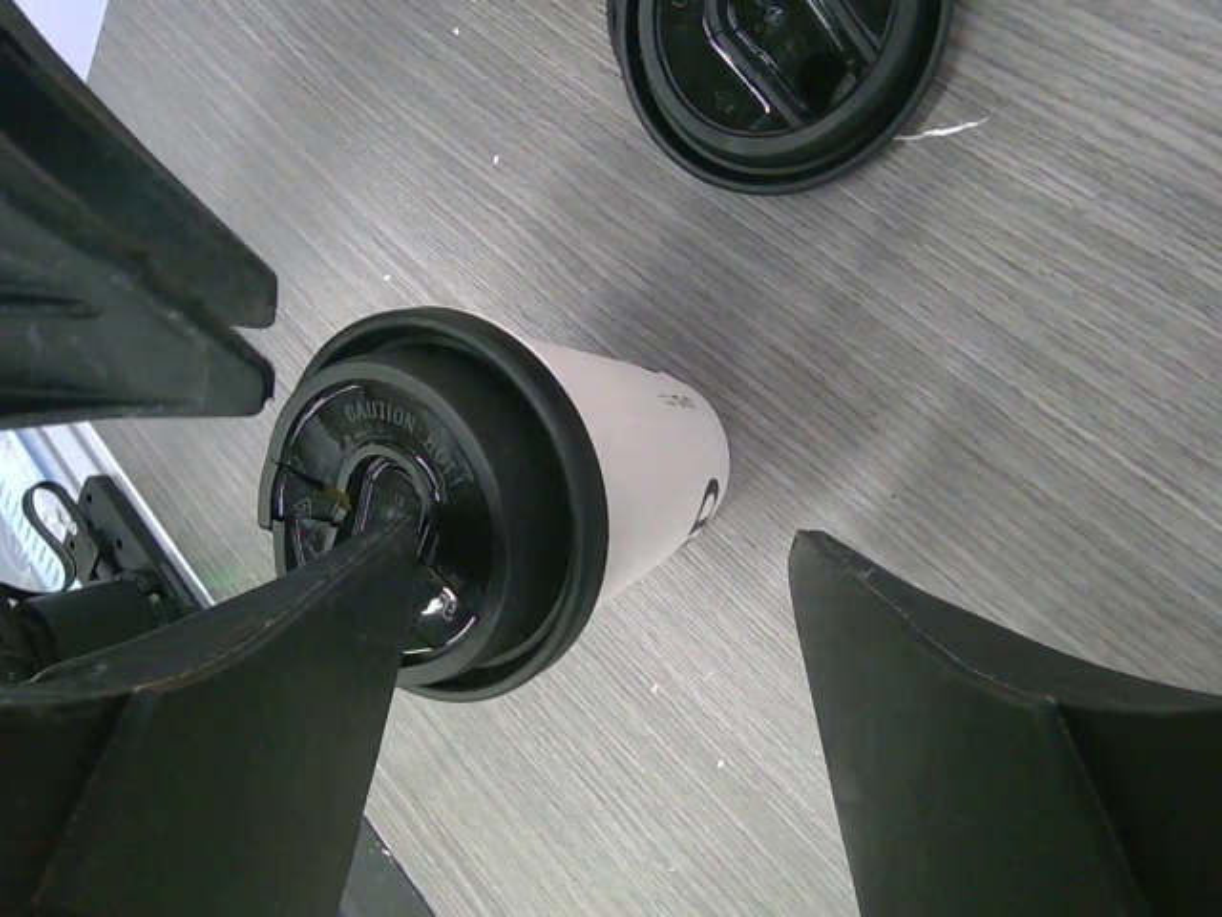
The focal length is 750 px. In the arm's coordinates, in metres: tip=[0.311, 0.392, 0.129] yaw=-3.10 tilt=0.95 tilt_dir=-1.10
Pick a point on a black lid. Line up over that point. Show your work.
Black lid: at (770, 96)
Spot straight below the gripper: (599, 547)
Gap right in the image ≈ 0.013 m
Gap up in the image ≈ 0.112 m
Image right, in the arm's axes = (cos(yaw), sin(yaw)) = (cos(-3.10), sin(-3.10)) = (-0.999, -0.042)
Image up, in the arm's axes = (-sin(yaw), cos(yaw)) = (0.042, -0.999)
Move = gap right × image right + gap up × image up = 0.013 × (-0.999, -0.042) + 0.112 × (0.042, -0.999) = (-0.008, -0.112) m
Target = tip + move = (0.311, 0.392) + (-0.008, -0.112) = (0.303, 0.280) m
Length of the move = √((-0.008)² + (-0.112)²) = 0.112 m
Lined up before the move (within 0.02 m)? 0.112 ≥ 0.02, so no
